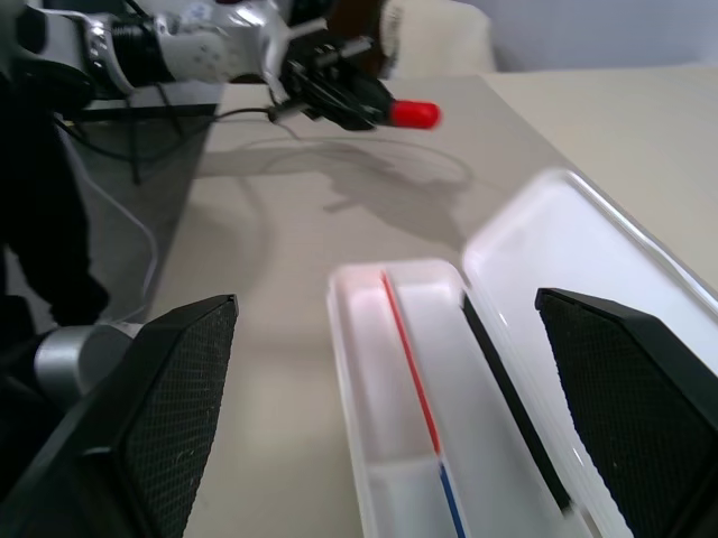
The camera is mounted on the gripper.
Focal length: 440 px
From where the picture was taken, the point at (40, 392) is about 346 mm away.
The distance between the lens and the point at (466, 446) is 221 mm.
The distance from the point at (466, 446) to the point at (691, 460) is 175 mm.
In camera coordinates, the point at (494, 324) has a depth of 285 mm.
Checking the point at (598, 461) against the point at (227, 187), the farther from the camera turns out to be the point at (227, 187).
